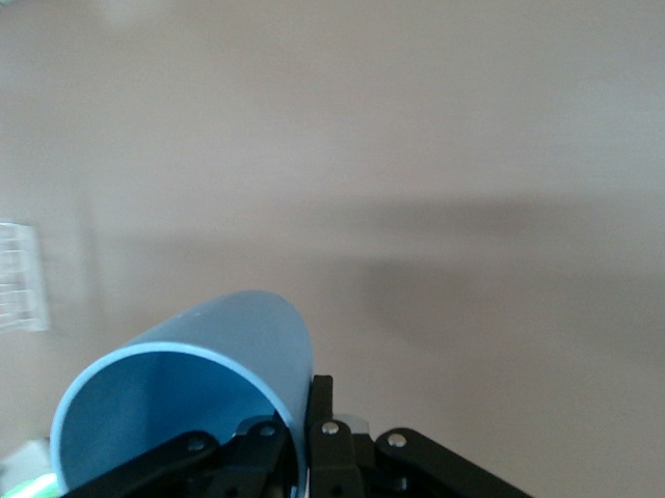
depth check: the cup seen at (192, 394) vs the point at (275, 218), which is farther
The point at (275, 218) lies farther out.
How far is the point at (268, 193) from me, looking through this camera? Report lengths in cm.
Its depth is about 47.6 cm.
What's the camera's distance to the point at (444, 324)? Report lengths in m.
Roughly 0.387 m from the viewpoint.
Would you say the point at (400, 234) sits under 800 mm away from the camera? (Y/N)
Y
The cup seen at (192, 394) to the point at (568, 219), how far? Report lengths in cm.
Just about 29.8 cm.
